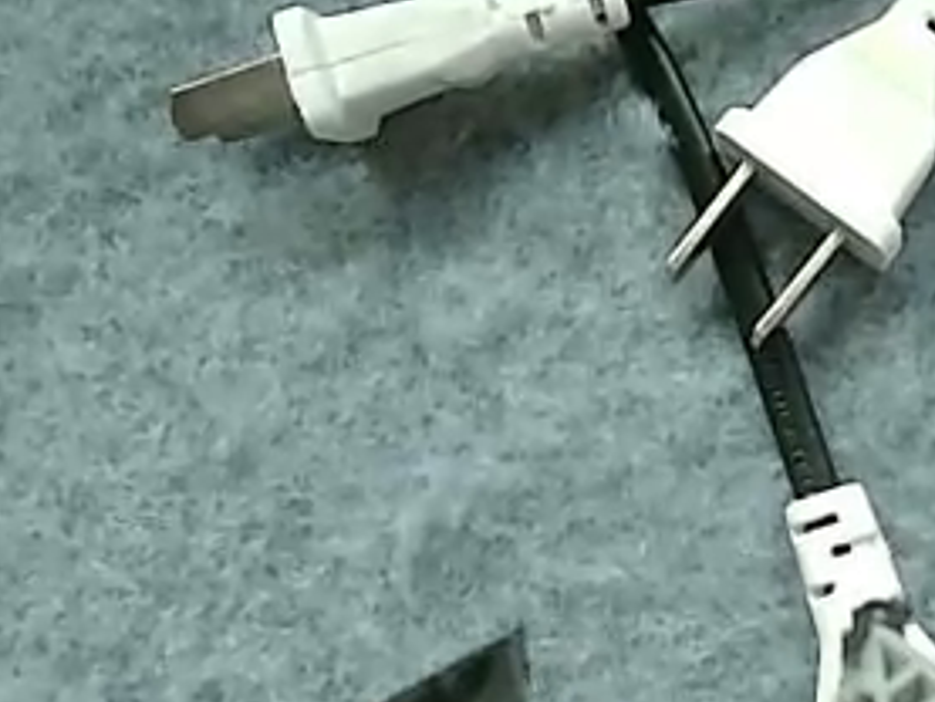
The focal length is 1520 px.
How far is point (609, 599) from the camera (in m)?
0.18
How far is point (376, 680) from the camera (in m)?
0.19
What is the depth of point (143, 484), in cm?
19.4
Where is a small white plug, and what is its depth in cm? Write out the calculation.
Position in the image: (349, 69)
Edge pixels: (173, 95), (608, 34)
Apparent span = √((608 − 173)² + (95 − 34)²) = 439 px
Actual span ≈ 5.0 cm
Depth = focal length × actual span ÷ apparent span = 1520 × 5.0 ÷ 439 = 17.3 cm
